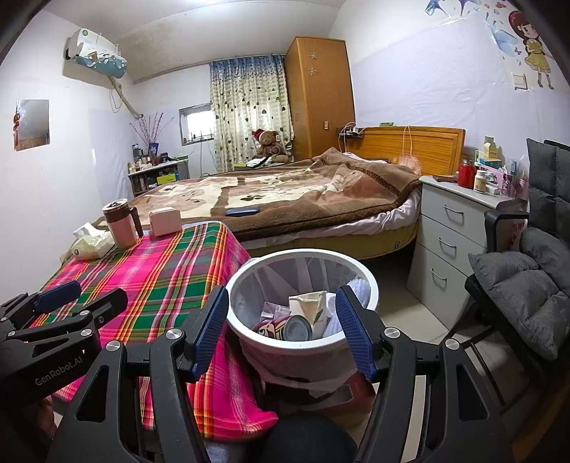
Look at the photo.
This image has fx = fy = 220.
| est. distance the crumpled paper cup at (310,308) to the can at (285,328) (millimetres) | 73 |
| farthest of the can at (285,328) and the crumpled paper cup at (310,308) | crumpled paper cup |
| est. distance the white bin at (371,285) to the surface at (360,153) (millimetres) | 1835 |
| viewer distance to the surface at (259,208) (millimetres) | 911 |
| distance camera to the white bin at (371,285) (millimetres) | 305 |
| the surface at (383,264) depth from viewpoint (millimetres) | 1194 |
| camera range to the surface at (442,197) (millimetres) | 658 |
